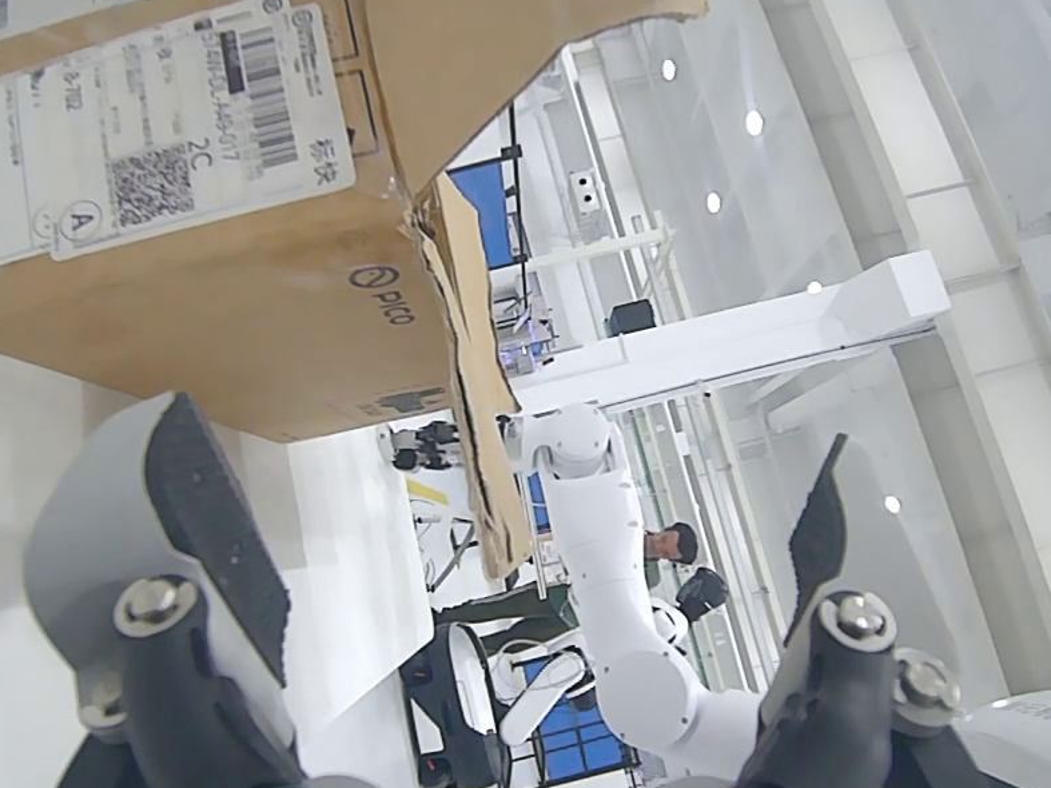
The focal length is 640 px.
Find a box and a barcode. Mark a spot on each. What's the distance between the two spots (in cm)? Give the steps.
Box: pixel (200, 146), depth ≈ 21.3 cm
Barcode: pixel (147, 184), depth ≈ 21.1 cm
Gap in the image plane ≈ 2.2 cm
Depth gap = 21.3 - 21.1 = 0.2 cm
Straight-line distance = √(gap in the image plane² + depth gap²) = √(2.2² + 0.2²) = 2.2 cm
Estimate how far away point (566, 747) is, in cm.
356.6
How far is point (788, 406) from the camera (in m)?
6.712
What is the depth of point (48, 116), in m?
0.217
